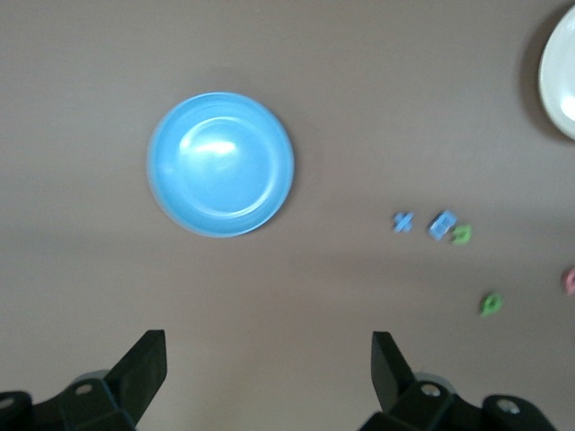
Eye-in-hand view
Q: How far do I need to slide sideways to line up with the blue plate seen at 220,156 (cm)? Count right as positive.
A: -9.1
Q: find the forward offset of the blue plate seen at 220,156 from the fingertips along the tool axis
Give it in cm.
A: 34.8
